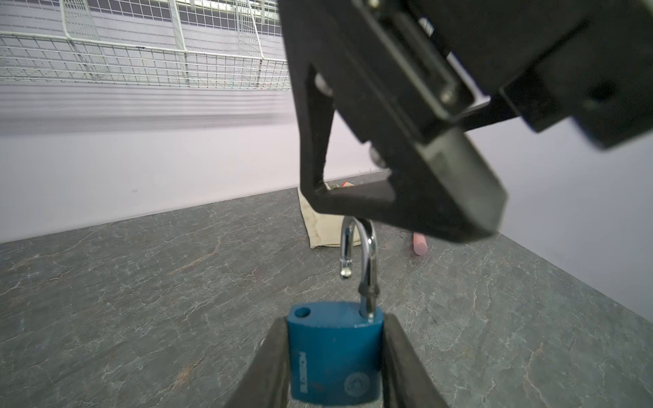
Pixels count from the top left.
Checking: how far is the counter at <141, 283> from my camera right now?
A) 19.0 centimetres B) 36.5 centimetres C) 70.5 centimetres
B

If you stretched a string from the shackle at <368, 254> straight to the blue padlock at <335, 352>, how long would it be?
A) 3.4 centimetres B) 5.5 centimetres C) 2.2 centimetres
A

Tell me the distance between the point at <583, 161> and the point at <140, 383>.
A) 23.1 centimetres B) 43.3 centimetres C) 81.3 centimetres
C

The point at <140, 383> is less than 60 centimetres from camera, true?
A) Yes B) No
A

